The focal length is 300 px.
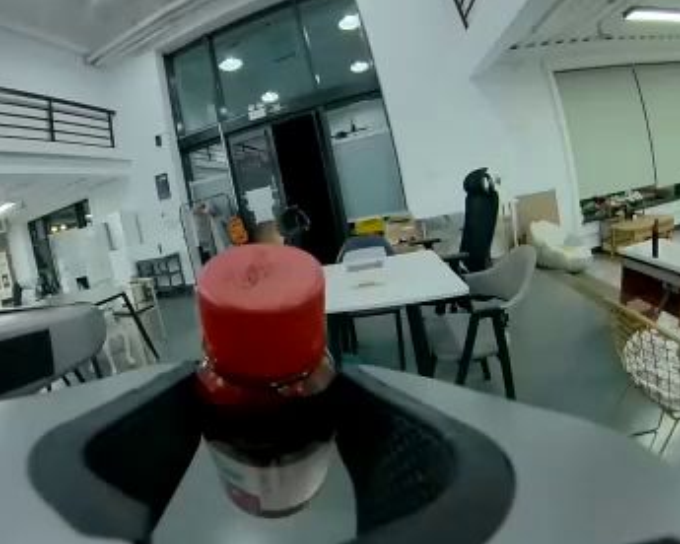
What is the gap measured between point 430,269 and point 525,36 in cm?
368.3

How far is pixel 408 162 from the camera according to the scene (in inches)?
151.77

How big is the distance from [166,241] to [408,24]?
5.065 m

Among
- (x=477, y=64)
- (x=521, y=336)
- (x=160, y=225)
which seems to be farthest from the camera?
(x=160, y=225)

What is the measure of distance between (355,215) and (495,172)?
2.017 metres

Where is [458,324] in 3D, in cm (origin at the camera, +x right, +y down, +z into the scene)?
(59.5, 26.8, 151.4)

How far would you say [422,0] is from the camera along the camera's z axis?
3.139 metres

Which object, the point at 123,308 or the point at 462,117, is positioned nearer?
the point at 123,308

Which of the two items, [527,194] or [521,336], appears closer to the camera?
[521,336]

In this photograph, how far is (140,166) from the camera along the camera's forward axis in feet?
13.524

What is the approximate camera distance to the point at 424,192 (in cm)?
393.1

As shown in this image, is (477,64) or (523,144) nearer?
(477,64)

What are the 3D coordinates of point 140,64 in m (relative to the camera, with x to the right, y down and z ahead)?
(-3.359, -3.586, 3.599)

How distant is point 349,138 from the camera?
4067 mm

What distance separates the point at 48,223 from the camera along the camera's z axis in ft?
15.707

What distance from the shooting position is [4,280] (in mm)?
4501

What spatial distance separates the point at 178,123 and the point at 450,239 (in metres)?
4.693

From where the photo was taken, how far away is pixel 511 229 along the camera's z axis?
364.9 cm

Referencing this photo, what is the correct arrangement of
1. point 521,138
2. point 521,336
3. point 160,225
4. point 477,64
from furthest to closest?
1. point 160,225
2. point 521,138
3. point 477,64
4. point 521,336

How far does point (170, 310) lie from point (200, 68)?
4.115m

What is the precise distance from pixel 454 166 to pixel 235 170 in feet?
10.636

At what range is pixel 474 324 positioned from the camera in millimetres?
1143

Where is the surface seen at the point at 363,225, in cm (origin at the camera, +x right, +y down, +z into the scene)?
(33.4, -62.6, 409.4)
